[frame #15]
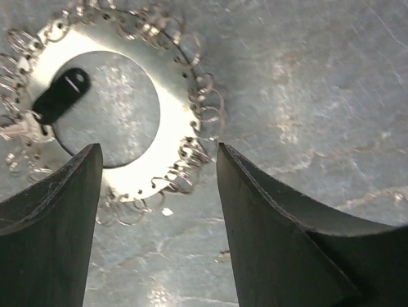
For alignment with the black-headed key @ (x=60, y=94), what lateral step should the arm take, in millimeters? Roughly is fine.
left 70 mm
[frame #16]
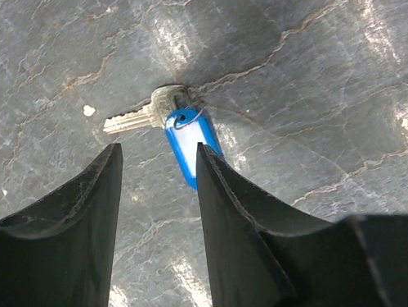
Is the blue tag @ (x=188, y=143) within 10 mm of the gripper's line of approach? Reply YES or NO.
NO
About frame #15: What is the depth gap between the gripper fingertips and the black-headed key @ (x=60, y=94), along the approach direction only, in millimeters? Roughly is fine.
87 mm
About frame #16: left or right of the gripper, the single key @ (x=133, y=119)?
left
